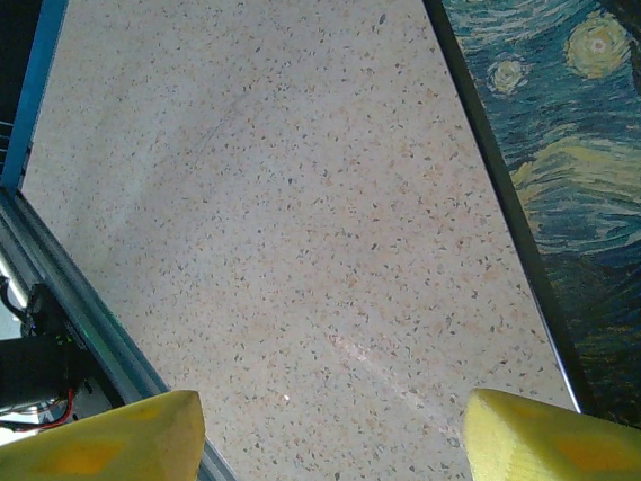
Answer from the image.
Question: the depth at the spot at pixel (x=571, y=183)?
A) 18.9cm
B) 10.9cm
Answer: B

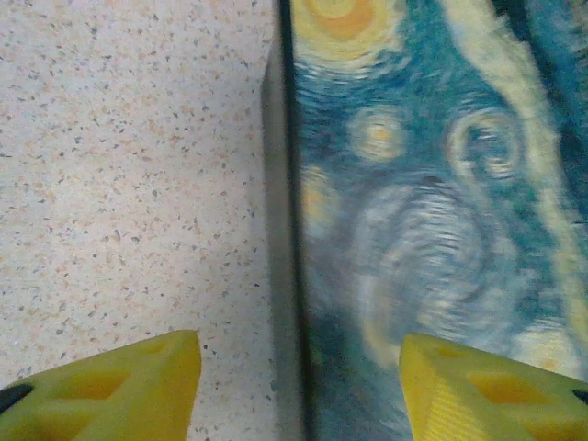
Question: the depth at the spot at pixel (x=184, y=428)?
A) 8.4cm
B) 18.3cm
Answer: A

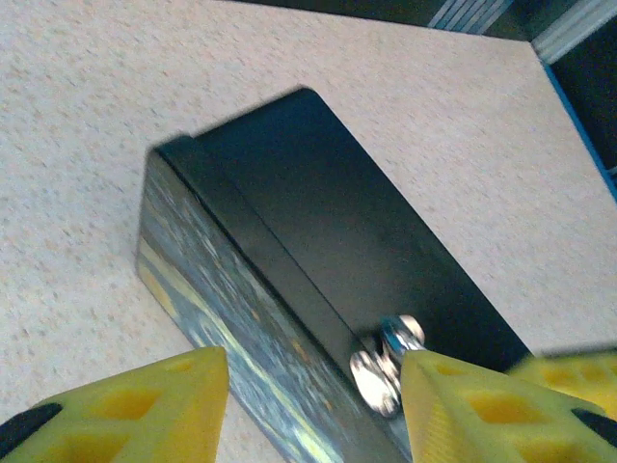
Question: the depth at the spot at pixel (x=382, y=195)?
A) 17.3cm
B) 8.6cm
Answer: A

